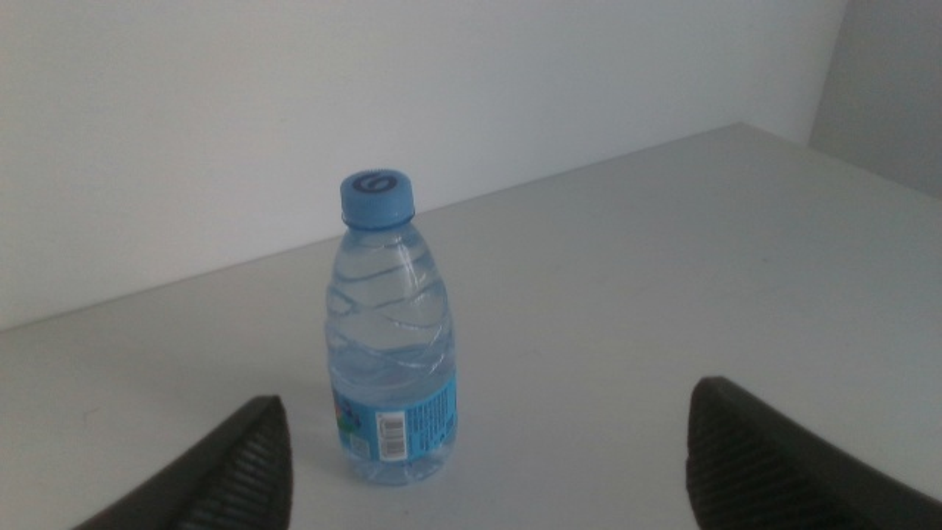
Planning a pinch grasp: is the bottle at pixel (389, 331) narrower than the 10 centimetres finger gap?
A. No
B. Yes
B. Yes
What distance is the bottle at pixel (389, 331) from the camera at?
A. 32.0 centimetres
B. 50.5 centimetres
A. 32.0 centimetres
